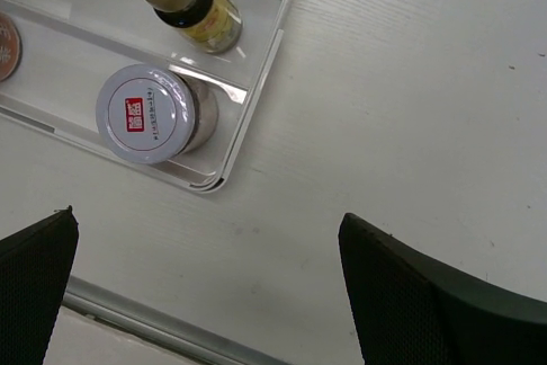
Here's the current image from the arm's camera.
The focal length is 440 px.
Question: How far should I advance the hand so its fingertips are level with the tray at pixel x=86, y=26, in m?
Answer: About 0.24 metres

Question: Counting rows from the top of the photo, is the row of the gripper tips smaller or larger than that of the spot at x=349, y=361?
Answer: Smaller

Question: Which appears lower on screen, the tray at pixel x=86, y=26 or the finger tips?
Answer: The finger tips

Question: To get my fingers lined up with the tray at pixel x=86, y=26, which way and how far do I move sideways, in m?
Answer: 0.11 metres to the left

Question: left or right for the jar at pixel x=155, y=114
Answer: Left

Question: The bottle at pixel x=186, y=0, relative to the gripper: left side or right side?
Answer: Left

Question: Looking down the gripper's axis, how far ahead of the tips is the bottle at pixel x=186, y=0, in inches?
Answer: About 5 inches

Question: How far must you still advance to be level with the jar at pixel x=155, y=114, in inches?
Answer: About 4 inches

